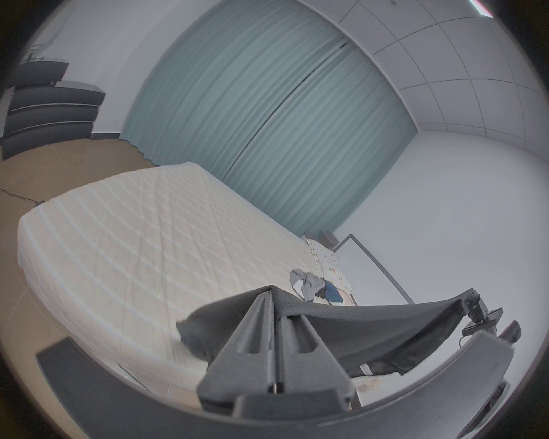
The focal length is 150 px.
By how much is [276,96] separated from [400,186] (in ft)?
6.045

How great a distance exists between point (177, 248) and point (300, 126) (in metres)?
1.670

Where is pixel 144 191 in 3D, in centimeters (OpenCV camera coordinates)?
(-61.7, -13.3, 56.3)

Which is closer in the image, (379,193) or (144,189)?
(144,189)

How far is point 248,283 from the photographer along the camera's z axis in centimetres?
62.8

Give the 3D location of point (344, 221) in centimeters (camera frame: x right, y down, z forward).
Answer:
(106.7, 3.5, 210.8)

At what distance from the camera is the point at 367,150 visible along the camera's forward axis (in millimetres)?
1673

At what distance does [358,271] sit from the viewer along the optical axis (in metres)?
1.415

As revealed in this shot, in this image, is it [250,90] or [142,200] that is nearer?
[142,200]

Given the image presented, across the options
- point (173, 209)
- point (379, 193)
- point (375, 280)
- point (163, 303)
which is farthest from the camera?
point (379, 193)

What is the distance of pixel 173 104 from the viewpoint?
1.231 metres

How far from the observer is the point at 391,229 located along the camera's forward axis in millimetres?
1366

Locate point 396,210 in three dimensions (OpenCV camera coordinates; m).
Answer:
(1.427, -0.099, 1.423)

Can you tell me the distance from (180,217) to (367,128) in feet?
7.270

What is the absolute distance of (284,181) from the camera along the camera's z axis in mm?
1757

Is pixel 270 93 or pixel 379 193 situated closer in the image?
pixel 270 93

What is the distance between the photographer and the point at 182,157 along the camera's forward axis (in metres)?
1.509

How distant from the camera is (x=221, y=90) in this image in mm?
1248

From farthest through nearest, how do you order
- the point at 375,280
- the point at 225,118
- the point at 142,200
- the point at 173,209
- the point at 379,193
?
the point at 379,193 → the point at 225,118 → the point at 375,280 → the point at 173,209 → the point at 142,200

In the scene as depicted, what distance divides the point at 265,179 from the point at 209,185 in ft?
2.439

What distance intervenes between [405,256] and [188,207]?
5.814 ft

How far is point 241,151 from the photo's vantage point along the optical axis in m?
1.559

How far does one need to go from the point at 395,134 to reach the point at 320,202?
156.2 cm
